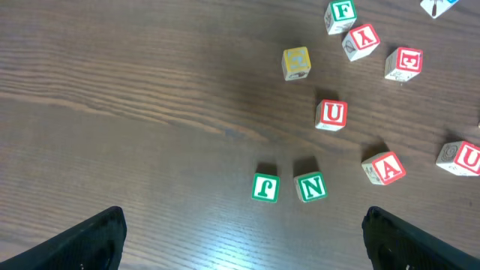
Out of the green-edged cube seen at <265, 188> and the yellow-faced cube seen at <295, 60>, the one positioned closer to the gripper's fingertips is the green-edged cube.
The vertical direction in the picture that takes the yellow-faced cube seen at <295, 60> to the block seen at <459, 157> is down.
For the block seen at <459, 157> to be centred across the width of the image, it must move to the left.
